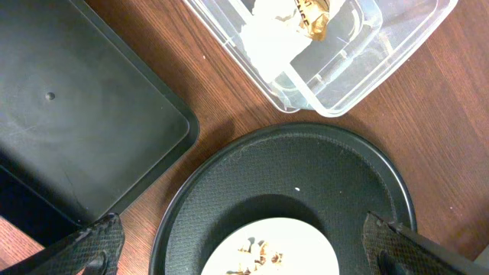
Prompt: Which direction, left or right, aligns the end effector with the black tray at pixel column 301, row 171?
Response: right

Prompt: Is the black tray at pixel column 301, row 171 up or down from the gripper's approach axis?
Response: down

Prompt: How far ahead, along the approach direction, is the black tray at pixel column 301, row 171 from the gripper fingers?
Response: 201 millimetres

